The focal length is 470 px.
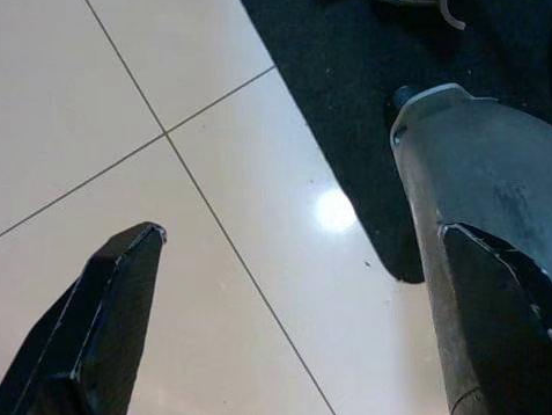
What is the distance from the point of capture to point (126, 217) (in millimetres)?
681

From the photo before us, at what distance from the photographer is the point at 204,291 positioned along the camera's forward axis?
696 mm

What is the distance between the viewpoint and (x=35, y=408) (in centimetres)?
6.4

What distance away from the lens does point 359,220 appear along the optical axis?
64.3 cm

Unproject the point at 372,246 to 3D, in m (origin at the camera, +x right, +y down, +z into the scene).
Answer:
(0.132, 0.052, 0.651)

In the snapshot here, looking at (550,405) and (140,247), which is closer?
(550,405)

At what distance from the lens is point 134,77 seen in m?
0.63

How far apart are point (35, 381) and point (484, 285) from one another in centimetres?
7.9

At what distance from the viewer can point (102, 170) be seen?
666mm

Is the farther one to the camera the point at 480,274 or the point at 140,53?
the point at 140,53

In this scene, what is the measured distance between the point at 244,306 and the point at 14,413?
2.106 feet

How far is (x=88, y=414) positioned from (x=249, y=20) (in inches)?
22.89

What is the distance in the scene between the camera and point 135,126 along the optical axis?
0.64 meters

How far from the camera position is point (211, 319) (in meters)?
0.71

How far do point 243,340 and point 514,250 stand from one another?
0.65 metres

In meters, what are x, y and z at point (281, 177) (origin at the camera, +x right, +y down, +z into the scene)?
(0.008, -0.042, 0.640)

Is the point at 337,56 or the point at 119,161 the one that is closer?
the point at 337,56

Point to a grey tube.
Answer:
(524, 216)
